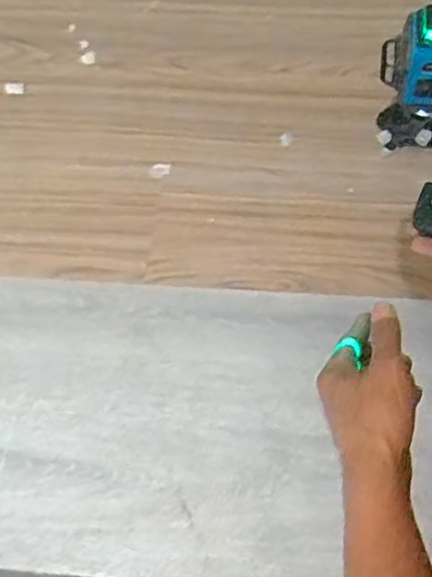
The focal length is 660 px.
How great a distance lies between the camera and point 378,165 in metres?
0.78

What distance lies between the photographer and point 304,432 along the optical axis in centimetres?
71.4

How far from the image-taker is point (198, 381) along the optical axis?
75.1cm

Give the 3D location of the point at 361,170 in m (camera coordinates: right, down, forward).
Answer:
(0.177, -0.144, 0.780)

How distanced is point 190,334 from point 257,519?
20.4cm

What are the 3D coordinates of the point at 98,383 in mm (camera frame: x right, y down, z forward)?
(-125, 101, 770)

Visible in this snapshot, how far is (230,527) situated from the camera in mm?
709

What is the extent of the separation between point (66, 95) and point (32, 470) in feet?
1.52

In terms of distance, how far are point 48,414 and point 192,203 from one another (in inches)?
11.12

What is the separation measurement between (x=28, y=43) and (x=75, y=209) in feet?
0.87

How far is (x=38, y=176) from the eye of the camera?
863 mm

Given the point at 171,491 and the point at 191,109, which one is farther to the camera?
the point at 191,109

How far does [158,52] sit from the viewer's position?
34.69 inches

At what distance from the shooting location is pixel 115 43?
88.9cm

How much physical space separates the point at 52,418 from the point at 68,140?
34.4cm

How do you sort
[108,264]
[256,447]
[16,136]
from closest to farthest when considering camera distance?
[256,447]
[108,264]
[16,136]

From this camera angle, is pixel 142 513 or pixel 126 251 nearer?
pixel 142 513

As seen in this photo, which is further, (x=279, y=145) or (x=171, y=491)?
(x=279, y=145)

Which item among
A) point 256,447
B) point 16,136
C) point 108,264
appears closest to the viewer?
point 256,447

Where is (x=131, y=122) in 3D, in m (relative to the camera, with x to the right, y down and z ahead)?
(-0.109, -0.218, 0.861)

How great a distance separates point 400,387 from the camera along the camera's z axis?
46.3 cm

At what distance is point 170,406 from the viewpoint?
2.458ft

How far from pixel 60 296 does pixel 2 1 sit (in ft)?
1.47
